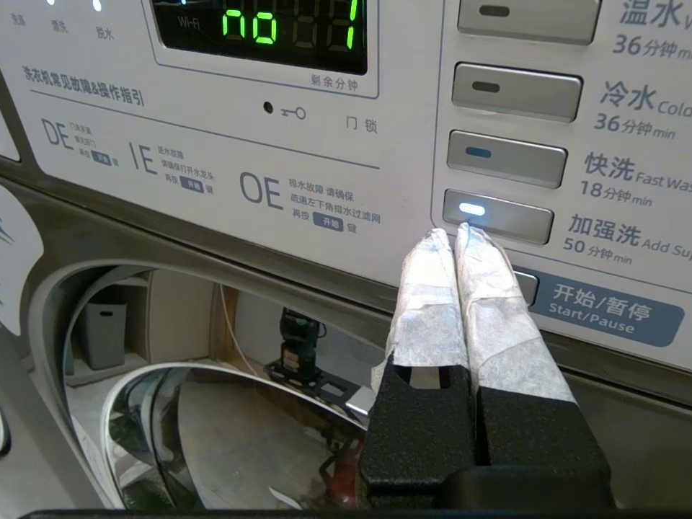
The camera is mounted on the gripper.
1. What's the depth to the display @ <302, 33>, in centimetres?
I'd estimate 13.5 centimetres.
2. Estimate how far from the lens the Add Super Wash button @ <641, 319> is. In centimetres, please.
13.4 centimetres.
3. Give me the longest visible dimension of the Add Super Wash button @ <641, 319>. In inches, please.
I'd put the Add Super Wash button @ <641, 319> at 1.6 inches.
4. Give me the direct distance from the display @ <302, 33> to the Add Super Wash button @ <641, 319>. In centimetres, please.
~12.9 centimetres
